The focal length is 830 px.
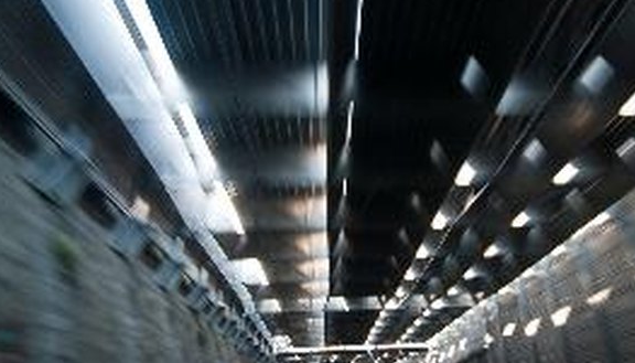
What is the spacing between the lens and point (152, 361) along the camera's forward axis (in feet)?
27.6

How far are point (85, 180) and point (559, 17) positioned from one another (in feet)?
17.5

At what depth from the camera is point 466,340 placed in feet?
92.4

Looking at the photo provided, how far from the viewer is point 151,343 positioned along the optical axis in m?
8.55

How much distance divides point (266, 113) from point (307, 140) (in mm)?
1549

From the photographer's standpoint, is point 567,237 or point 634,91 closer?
point 634,91

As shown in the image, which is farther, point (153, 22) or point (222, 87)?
point (222, 87)

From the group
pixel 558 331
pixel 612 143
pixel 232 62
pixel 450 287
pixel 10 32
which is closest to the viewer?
pixel 10 32

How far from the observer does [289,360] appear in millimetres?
41908

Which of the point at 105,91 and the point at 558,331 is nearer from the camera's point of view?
the point at 105,91

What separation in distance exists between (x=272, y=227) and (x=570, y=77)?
355 inches

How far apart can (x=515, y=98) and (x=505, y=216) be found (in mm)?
6743

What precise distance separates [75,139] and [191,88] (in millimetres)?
1479

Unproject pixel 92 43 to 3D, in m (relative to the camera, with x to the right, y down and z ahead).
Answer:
(-2.35, -1.44, 8.69)

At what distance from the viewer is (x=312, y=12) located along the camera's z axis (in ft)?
27.8

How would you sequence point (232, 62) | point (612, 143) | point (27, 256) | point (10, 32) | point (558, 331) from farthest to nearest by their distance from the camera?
point (558, 331) → point (612, 143) → point (232, 62) → point (10, 32) → point (27, 256)

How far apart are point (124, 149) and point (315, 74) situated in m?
3.30

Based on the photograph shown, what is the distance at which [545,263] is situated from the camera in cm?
1739

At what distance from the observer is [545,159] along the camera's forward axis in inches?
562

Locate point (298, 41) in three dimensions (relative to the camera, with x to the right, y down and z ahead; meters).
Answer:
(-0.21, -1.56, 9.19)

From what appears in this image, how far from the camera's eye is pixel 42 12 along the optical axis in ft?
25.9

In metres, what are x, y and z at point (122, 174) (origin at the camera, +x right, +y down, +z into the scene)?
(-2.75, -0.10, 11.87)

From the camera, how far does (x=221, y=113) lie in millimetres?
11102
